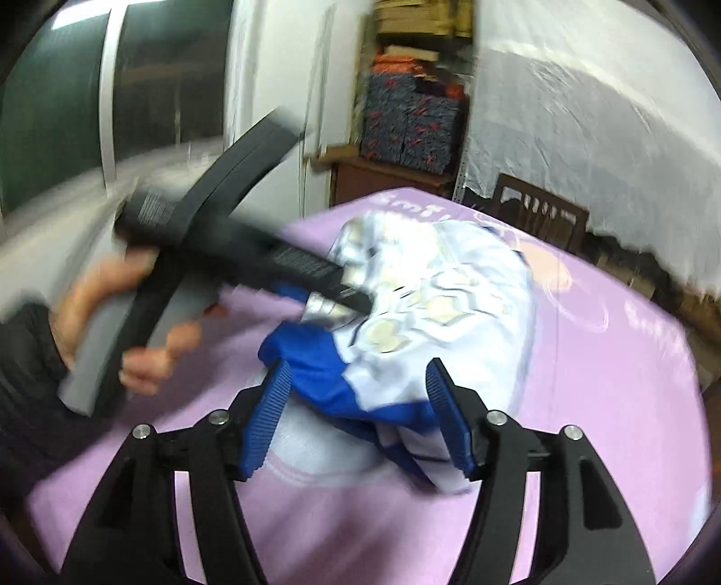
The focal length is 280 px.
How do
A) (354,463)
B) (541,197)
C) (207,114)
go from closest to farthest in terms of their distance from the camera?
1. (354,463)
2. (541,197)
3. (207,114)

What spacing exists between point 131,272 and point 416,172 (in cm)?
127.9

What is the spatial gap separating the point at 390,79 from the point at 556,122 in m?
0.824

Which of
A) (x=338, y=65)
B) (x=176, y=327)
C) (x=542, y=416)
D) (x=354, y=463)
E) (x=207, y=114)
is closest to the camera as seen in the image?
(x=176, y=327)

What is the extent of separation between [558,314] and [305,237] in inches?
15.88

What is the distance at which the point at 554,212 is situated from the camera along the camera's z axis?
758 mm

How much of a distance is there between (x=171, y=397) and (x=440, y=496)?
218 mm

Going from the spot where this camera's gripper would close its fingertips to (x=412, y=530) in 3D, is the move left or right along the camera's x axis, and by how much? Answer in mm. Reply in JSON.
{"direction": "right", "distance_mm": 35}

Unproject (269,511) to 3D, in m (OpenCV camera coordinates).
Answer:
(-0.055, 0.136, 0.129)

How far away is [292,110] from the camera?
104.7 cm

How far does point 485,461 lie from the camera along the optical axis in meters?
0.061

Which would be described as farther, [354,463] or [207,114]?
[207,114]

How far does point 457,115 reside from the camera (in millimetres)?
993

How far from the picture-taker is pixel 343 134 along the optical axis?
1.327 meters

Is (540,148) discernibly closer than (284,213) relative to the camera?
Yes

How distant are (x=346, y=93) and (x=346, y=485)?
5.100ft

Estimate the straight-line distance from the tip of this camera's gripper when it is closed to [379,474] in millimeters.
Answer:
92

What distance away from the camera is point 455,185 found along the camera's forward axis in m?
1.027

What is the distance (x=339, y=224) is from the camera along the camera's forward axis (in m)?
0.455

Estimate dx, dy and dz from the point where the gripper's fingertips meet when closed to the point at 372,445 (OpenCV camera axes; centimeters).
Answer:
(1.0, 7.1, 4.8)

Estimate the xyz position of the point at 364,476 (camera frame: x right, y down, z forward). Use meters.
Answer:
(0.005, 0.122, 0.159)

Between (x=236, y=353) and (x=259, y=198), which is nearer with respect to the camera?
(x=236, y=353)

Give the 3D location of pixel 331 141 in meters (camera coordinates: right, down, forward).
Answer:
(-0.137, -0.803, 1.292)

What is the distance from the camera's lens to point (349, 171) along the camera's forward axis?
4.201 feet

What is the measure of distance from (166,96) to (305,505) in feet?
4.082

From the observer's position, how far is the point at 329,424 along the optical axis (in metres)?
0.188

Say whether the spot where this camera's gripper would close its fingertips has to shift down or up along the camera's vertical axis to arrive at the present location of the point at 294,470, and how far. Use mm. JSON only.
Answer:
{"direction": "down", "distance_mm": 81}
